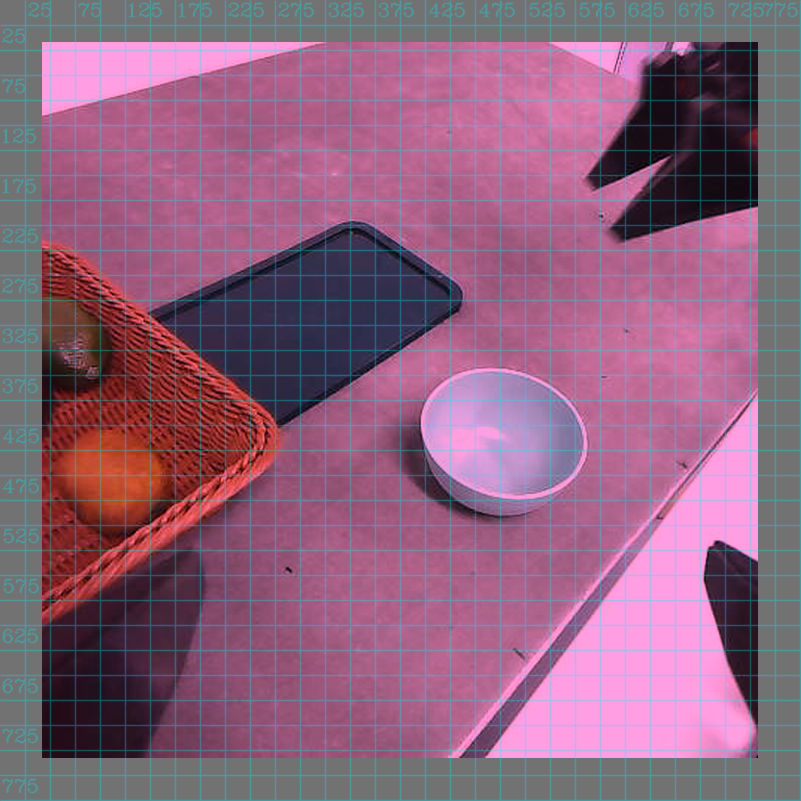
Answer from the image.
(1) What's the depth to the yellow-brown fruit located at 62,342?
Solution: 18.5 inches
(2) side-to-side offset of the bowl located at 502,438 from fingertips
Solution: right by 1.3 inches
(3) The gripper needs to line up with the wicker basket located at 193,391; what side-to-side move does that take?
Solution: left by 7.2 inches
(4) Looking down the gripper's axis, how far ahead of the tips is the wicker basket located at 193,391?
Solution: 13.3 inches
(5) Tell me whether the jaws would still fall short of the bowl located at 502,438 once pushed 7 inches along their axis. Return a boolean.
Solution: true
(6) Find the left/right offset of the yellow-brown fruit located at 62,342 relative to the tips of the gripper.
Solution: left by 10.8 inches
